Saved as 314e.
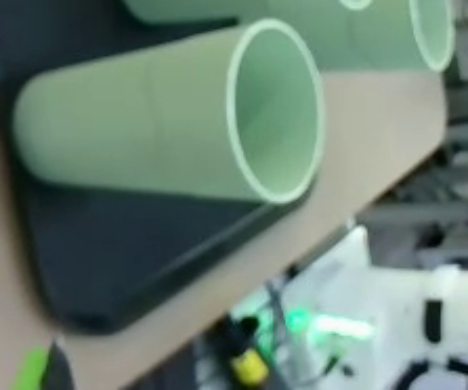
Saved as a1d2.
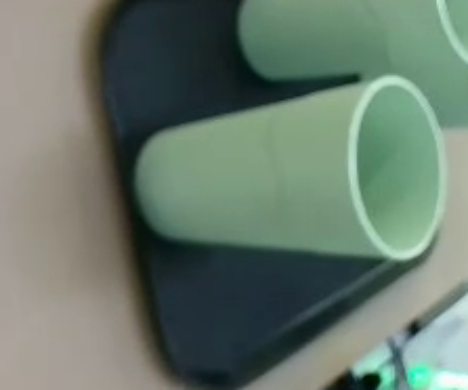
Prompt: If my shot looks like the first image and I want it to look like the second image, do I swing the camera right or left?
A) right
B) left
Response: B)

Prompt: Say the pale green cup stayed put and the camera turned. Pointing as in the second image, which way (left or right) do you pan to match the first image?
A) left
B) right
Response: B)

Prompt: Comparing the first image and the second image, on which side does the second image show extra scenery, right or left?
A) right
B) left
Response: B)

